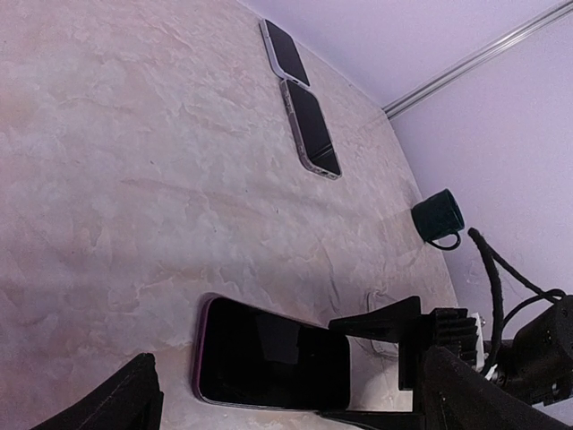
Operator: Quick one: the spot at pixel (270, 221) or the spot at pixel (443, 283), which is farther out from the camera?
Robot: The farther one is the spot at pixel (443, 283).
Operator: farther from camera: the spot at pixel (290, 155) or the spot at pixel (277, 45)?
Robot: I think the spot at pixel (277, 45).
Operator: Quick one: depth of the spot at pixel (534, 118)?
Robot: Somewhere near 60.7 cm.
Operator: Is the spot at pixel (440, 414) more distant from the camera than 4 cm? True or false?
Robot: true
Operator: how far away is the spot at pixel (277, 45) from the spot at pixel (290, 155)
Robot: Looks like 22.4 cm.
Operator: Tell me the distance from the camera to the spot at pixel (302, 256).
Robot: Close to 29.3 cm.
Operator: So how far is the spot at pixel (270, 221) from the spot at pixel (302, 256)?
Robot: ~4.5 cm
